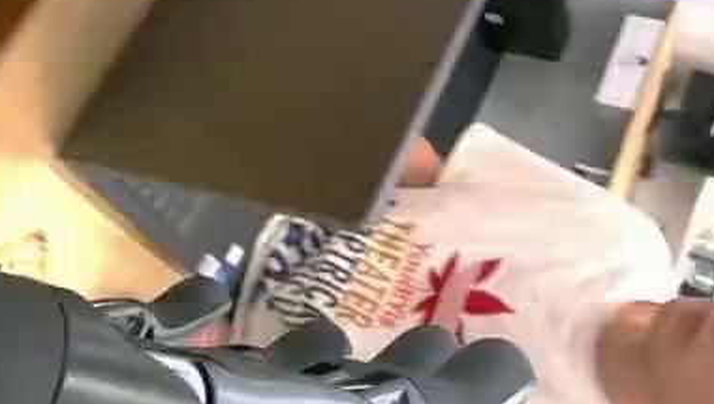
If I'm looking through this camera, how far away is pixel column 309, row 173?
0.35 meters

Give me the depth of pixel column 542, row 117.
2.90 meters

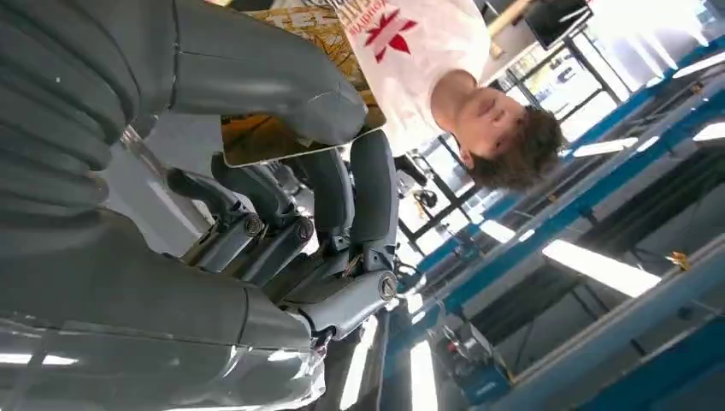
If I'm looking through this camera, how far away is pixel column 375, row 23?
0.88 meters

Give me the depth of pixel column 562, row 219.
3.89 meters

